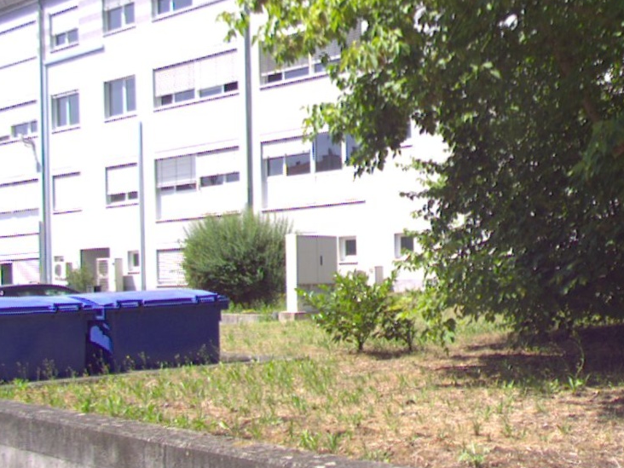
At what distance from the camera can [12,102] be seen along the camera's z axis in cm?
3719

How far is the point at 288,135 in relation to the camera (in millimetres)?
26384

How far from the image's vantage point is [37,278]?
35800mm

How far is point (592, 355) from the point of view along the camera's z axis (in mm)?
6818

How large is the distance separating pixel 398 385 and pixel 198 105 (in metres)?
24.6

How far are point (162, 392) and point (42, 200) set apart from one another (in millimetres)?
31621

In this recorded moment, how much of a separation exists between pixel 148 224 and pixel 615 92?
26.6 meters

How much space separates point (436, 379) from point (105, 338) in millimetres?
3061

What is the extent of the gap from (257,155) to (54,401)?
2192 cm

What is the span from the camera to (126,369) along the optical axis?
748cm

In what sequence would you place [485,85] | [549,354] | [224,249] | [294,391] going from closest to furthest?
[294,391] < [485,85] < [549,354] < [224,249]

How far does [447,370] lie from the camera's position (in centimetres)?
630

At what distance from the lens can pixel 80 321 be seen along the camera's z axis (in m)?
7.22

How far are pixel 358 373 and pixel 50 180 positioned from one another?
3080cm

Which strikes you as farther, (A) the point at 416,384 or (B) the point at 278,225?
(B) the point at 278,225

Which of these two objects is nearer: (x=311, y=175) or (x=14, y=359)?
(x=14, y=359)

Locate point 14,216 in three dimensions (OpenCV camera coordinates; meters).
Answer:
(-11.96, -0.60, 37.25)

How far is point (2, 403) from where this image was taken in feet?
18.2

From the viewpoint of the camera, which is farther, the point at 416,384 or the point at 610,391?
the point at 416,384

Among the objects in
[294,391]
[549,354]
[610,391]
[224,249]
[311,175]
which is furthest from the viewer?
[311,175]

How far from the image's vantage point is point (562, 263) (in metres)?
6.03

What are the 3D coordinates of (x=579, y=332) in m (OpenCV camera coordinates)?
(1.99, 0.71, 6.09)

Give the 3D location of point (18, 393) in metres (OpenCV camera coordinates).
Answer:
(-1.88, 1.02, 5.88)
